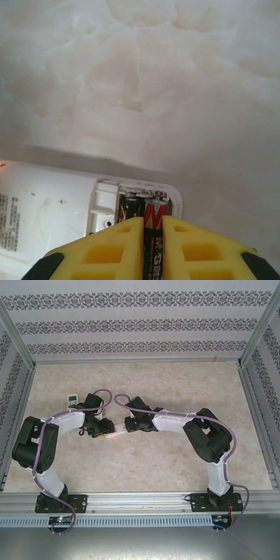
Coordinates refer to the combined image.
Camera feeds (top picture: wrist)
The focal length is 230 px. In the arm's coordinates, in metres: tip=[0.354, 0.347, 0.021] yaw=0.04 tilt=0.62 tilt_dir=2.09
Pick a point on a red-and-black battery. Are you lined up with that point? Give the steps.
Red-and-black battery: at (153, 219)
Spot straight below the gripper: (153, 229)
Error right in the picture ≈ -0.001 m
Error up in the picture ≈ 0.004 m
Picture right, in the arm's axes = (cos(yaw), sin(yaw)) = (cos(0.04), sin(0.04)) = (0.999, 0.040)
Picture up, in the arm's axes = (-sin(yaw), cos(yaw)) = (-0.040, 0.999)
Move = error right · picture right + error up · picture up = -0.001 · (0.999, 0.040) + 0.004 · (-0.040, 0.999) = (-0.001, 0.004) m
New position = tip + move = (0.354, 0.347) + (-0.001, 0.004) = (0.353, 0.351) m
Distance to move = √((-0.001)² + 0.004²) = 0.004 m
Lined up (within 0.02 m)? 0.004 < 0.02, so yes
